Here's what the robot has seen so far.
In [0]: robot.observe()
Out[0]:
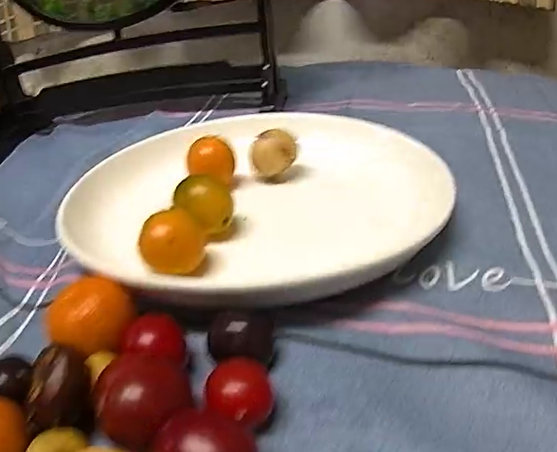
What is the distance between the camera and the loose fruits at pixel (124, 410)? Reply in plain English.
About 171 millimetres.
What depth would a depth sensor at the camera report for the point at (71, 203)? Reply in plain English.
It's roughly 324 millimetres from the lens.
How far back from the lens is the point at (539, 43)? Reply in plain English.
Roughly 995 millimetres.
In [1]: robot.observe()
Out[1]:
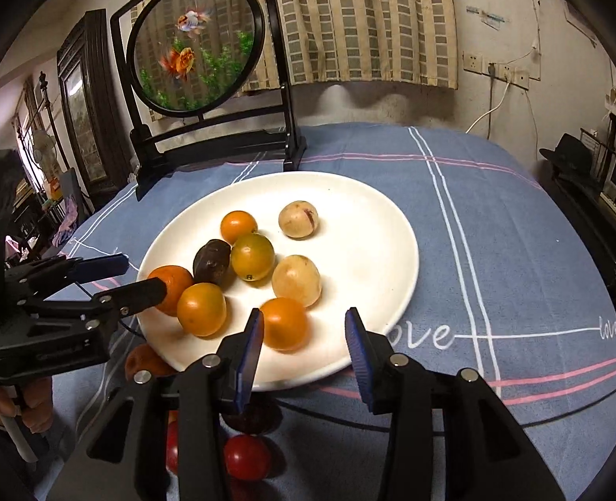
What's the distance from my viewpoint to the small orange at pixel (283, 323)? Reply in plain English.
Close to 137 millimetres.
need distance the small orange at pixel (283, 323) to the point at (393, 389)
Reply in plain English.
I'd say 82 millimetres.
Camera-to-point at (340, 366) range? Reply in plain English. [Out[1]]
Somewhere near 118 millimetres.
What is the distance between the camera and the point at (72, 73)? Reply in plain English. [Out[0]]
Approximately 1290 millimetres.
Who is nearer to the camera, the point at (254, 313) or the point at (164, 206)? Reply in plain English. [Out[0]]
I'd say the point at (254, 313).
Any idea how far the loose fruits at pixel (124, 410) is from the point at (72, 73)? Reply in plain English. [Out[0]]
I get 1327 millimetres.
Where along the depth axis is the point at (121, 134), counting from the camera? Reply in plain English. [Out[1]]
That's 1074 millimetres.
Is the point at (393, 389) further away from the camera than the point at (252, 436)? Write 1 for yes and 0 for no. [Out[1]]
0
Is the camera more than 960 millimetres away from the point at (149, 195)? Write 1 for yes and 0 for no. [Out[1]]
0
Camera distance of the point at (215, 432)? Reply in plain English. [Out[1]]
48 millimetres or so.
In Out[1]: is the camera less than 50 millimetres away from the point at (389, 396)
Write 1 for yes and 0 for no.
0
